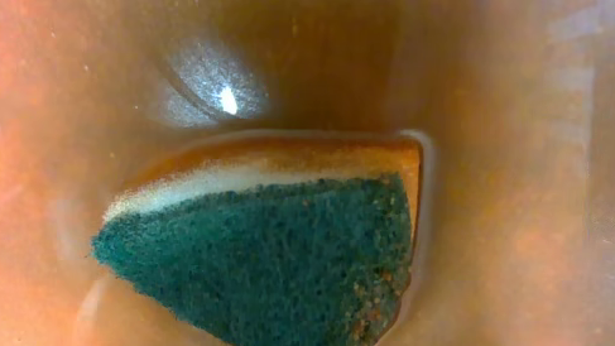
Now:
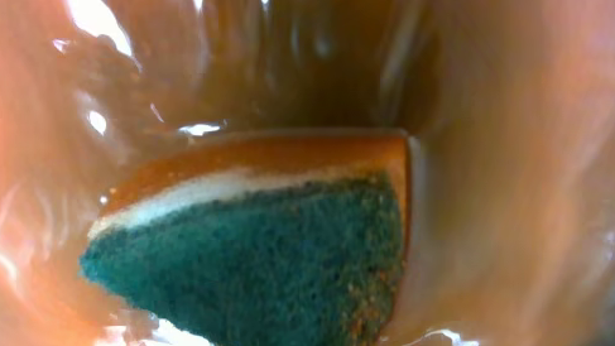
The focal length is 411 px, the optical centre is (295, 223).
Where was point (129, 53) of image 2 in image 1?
moved
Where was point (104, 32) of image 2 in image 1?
moved
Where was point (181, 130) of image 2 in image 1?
moved
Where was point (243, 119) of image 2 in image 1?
moved
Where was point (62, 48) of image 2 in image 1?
moved
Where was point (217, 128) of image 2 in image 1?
moved
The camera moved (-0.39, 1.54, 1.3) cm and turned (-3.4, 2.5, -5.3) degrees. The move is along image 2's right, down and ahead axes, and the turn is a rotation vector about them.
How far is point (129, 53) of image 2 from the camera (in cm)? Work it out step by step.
Match in image 1: it moved, so can't triangulate
Depth ≈ 7.0 cm
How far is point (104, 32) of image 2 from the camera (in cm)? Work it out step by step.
Match in image 1: it moved, so can't triangulate
Depth ≈ 6.8 cm
